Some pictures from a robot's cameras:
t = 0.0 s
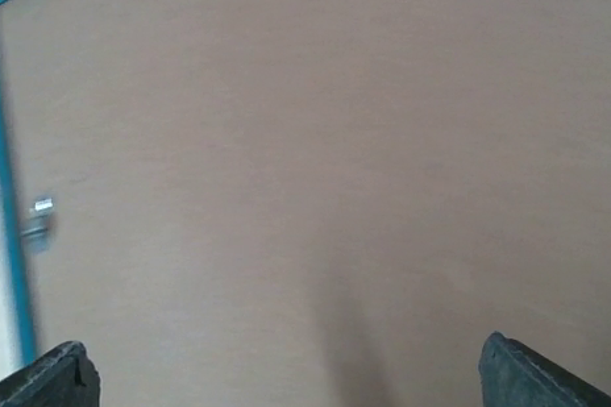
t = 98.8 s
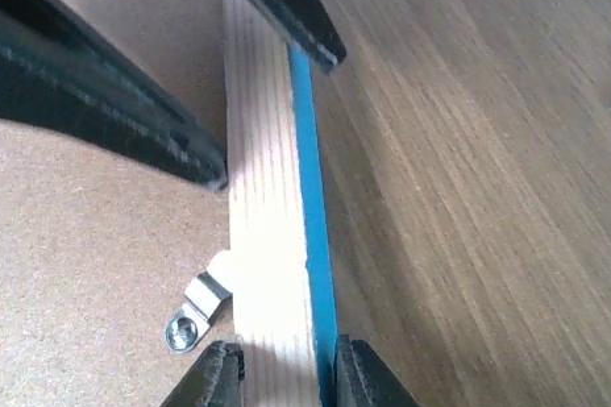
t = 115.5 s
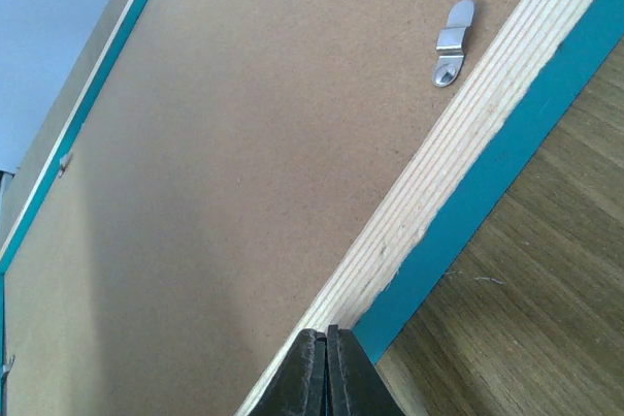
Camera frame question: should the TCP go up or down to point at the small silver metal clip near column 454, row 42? Up.
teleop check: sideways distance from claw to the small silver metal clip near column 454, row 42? 3.7 centimeters to the right.
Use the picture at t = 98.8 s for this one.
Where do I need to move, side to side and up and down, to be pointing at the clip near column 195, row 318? 2.0 centimeters to the left, 0.1 centimeters up.
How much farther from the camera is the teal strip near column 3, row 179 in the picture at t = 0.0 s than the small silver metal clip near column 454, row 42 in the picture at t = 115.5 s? 9.0 centimeters.
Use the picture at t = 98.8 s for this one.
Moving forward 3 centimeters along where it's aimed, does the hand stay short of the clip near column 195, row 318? No.
